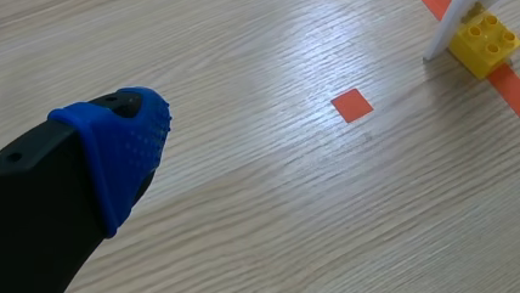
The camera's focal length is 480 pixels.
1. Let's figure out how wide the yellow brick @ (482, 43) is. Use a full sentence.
To grasp the yellow brick @ (482, 43), the gripper must open about 0.035 meters.
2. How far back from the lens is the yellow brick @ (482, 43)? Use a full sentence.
The distance from the camera to the yellow brick @ (482, 43) is 0.306 meters.
